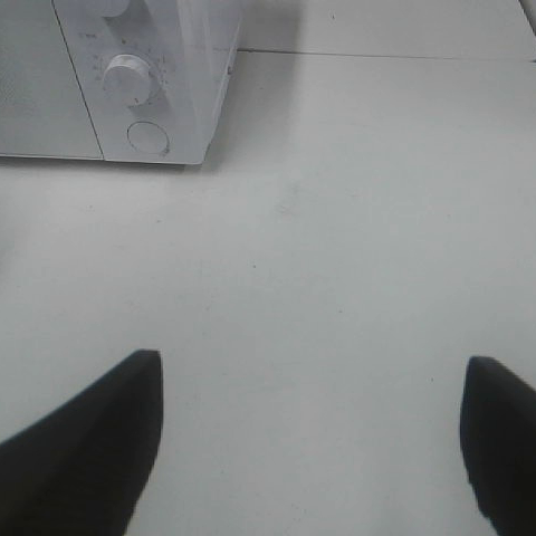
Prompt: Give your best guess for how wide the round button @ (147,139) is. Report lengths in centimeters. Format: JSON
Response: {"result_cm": 3.6}

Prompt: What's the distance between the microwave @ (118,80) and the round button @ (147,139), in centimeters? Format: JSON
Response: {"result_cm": 6.9}

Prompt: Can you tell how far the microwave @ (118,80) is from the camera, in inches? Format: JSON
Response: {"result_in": 17.4}

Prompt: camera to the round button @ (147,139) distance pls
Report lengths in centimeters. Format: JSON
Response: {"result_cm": 50.2}

